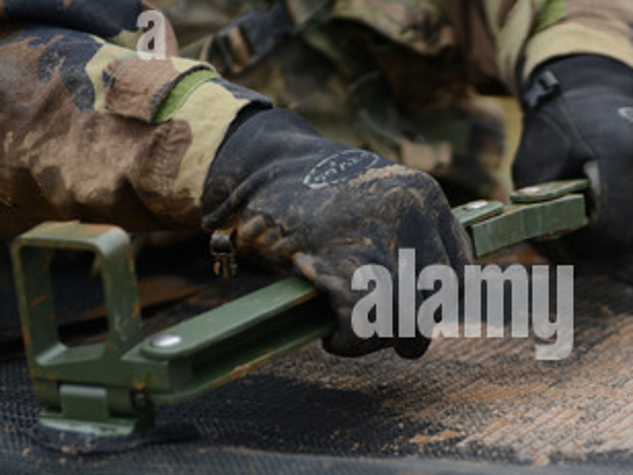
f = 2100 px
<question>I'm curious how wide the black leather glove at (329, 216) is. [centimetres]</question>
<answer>9.0 centimetres</answer>
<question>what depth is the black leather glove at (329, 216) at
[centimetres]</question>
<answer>131.8 centimetres</answer>
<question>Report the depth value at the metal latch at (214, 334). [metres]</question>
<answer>1.280 metres</answer>
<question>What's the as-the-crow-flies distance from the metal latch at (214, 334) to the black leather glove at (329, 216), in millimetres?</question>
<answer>107 millimetres</answer>
